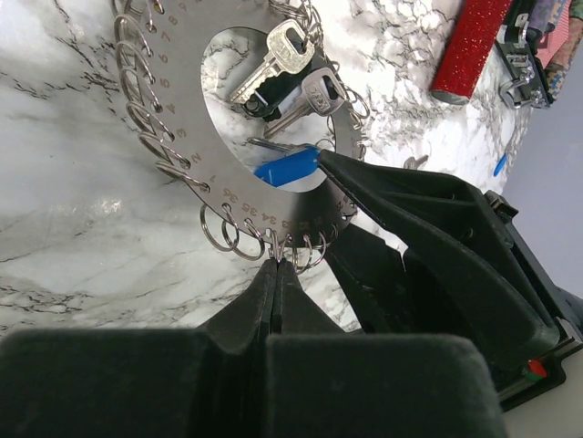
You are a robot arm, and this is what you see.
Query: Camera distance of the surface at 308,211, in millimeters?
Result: 188 millimeters
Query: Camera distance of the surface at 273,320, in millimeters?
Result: 85 millimeters
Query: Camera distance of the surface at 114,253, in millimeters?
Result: 184 millimeters
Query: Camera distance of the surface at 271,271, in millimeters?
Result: 128 millimeters
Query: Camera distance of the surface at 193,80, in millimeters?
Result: 148 millimeters
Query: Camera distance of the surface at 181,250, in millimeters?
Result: 214 millimeters
